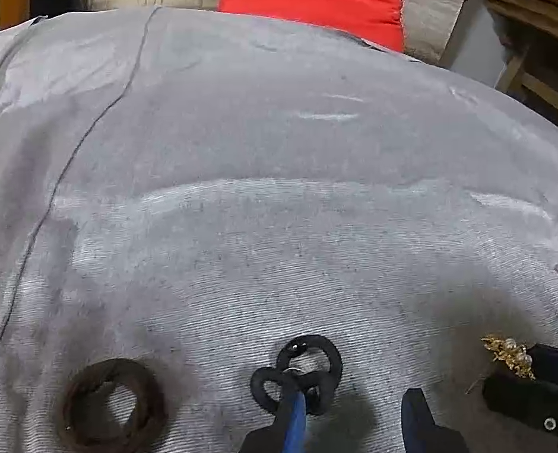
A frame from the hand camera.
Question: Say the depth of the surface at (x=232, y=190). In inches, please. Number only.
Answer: 9.0

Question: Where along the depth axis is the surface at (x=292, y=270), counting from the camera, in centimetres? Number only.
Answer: 18.2

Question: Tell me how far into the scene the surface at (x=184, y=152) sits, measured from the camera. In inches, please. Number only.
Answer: 10.4

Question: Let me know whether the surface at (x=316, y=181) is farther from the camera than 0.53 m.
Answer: No.

